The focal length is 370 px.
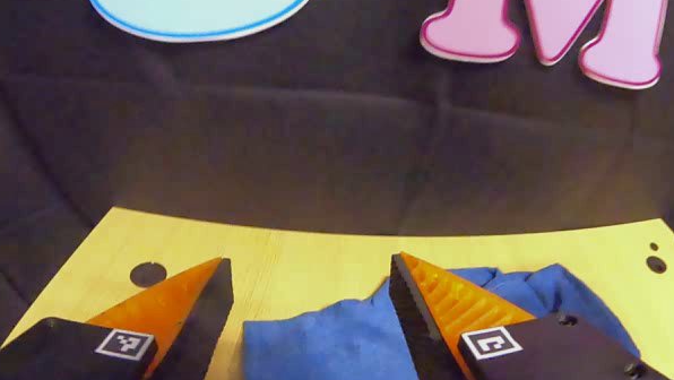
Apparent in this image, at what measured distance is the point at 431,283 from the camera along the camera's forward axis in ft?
0.436

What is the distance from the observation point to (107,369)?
0.215ft

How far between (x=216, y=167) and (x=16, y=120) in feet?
1.355

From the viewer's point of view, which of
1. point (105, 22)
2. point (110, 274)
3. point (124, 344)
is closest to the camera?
point (124, 344)

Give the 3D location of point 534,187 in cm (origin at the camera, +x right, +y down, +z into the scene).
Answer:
(30.7, 0.6, 50.6)

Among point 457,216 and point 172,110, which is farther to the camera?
point 457,216

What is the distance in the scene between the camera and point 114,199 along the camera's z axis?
0.569m

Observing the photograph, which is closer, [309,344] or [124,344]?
[124,344]

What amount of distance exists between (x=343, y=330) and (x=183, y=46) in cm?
43.4

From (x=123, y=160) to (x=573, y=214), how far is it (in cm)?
76.6

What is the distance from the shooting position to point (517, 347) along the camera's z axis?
80 mm

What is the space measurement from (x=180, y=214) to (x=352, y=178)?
1.004 ft

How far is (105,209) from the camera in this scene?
600 mm

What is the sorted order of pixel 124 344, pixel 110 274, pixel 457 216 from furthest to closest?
pixel 457 216, pixel 110 274, pixel 124 344

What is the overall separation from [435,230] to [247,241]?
30.2cm

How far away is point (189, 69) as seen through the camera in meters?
0.383

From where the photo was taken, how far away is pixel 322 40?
363 mm

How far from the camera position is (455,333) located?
0.329ft

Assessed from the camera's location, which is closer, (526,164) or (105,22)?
(105,22)

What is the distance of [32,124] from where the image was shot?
17.89 inches

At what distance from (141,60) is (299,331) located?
1.399 ft

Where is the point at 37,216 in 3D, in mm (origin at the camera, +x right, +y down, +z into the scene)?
(-652, 101, 601)

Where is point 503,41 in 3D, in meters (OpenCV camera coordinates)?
(0.196, -0.183, 0.350)
